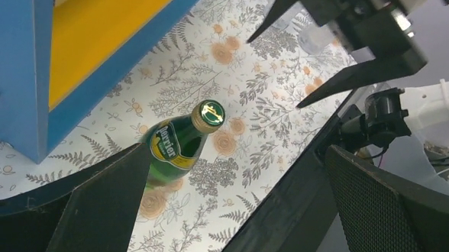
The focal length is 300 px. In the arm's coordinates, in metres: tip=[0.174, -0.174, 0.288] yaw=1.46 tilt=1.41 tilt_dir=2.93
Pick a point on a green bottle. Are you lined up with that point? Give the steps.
Green bottle: pixel (176, 140)
Where the gripper would land if lowered straight down: (116, 221)
Offset right in the image ≈ 0.016 m
Offset up in the image ≈ 0.058 m
Image right, in the arm's axes = (cos(yaw), sin(yaw)) = (cos(1.46), sin(1.46)) = (0.111, 0.994)
Image up, in the arm's axes = (-sin(yaw), cos(yaw)) = (-0.994, 0.111)
Move = offset right * image right + offset up * image up = 0.016 * (0.111, 0.994) + 0.058 * (-0.994, 0.111) = (-0.056, 0.022) m
Goal = tip + move = (0.174, -0.174) + (-0.056, 0.022) = (0.118, -0.152) m
Distance to move = sqrt((-0.056)^2 + 0.022^2) = 0.060 m
Lined up (within 0.02 m)? 0.060 >= 0.02, so no
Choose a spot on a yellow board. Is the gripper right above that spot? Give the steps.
Yellow board: pixel (102, 16)
Where the gripper would land if lowered straight down: (116, 221)
Offset right in the image ≈ -0.075 m
Offset up in the image ≈ 0.163 m
Image right, in the arm's axes = (cos(yaw), sin(yaw)) = (cos(1.46), sin(1.46)) = (0.111, 0.994)
Image up, in the arm's axes = (-sin(yaw), cos(yaw)) = (-0.994, 0.111)
Move = offset right * image right + offset up * image up = -0.075 * (0.111, 0.994) + 0.163 * (-0.994, 0.111) = (-0.170, -0.056) m
Goal = tip + move = (0.174, -0.174) + (-0.170, -0.056) = (0.004, -0.230) m
Distance to move = sqrt((-0.170)^2 + (-0.056)^2) = 0.179 m
Lined up (within 0.02 m)? 0.179 >= 0.02, so no
